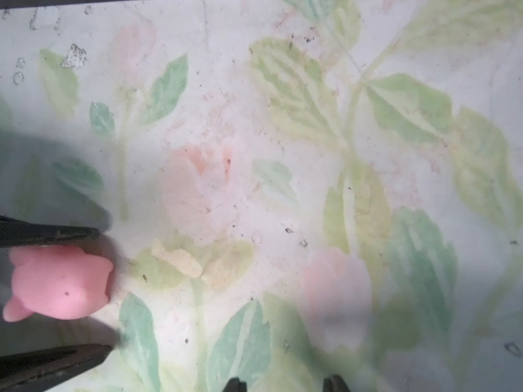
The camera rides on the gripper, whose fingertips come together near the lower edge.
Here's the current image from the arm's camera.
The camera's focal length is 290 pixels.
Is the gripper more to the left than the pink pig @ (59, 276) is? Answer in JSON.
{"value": false}
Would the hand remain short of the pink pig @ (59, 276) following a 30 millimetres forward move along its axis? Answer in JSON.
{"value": true}
